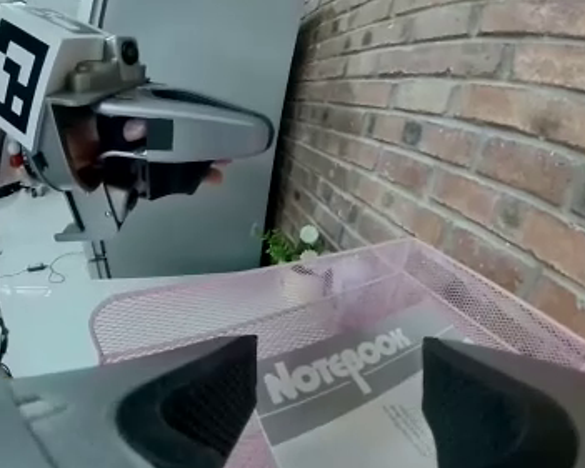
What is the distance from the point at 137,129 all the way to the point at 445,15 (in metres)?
0.405

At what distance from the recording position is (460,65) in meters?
0.239

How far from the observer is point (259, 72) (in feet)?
1.916

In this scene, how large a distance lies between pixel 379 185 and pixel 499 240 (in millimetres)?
225

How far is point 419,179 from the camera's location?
12.97 inches

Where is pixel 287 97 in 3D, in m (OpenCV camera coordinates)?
(-0.027, -0.474, 0.810)

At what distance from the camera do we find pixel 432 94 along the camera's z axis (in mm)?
289

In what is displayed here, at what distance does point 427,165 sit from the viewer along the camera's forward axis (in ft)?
1.027

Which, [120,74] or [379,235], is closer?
[120,74]

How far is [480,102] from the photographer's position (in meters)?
0.225

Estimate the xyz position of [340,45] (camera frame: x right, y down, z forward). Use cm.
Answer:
(10.1, -44.0, 49.1)

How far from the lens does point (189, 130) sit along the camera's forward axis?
14.0 centimetres

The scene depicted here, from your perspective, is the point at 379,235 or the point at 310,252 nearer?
the point at 379,235

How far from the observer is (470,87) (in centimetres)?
23.3

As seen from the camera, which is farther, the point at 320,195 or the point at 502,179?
the point at 320,195

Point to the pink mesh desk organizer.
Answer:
[167, 320]

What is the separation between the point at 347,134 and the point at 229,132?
403mm

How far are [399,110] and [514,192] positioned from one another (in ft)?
0.741
